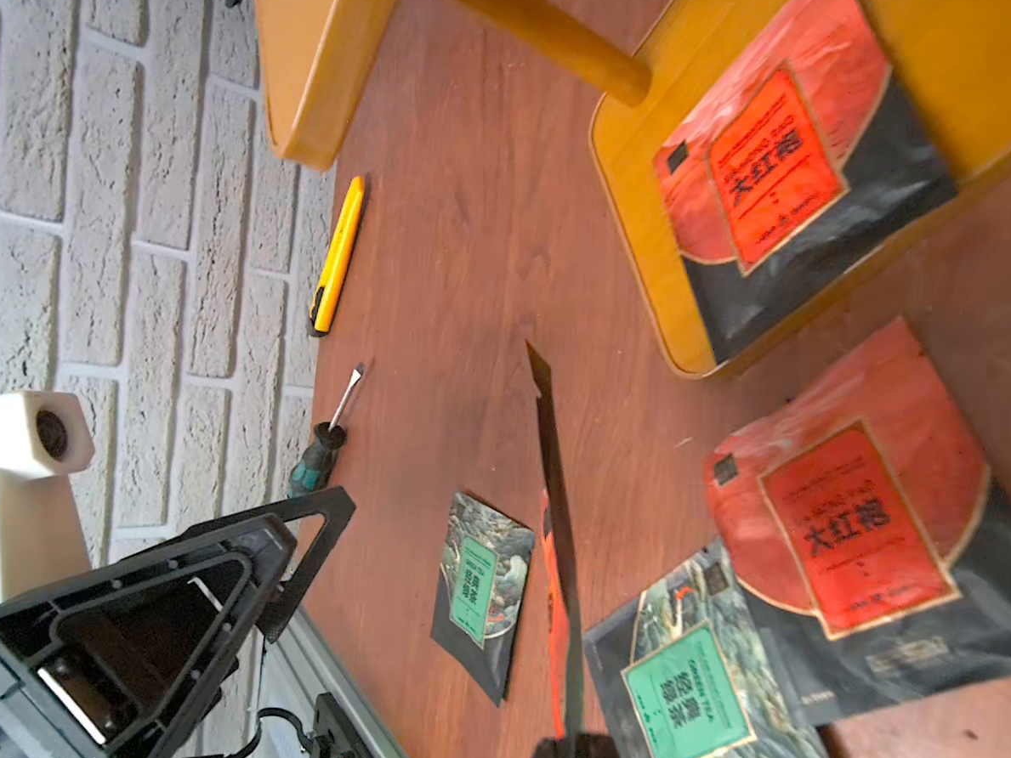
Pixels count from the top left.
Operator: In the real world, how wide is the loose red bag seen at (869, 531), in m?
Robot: approximately 0.08 meters
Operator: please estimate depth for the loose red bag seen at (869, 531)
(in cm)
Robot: approximately 16 centimeters
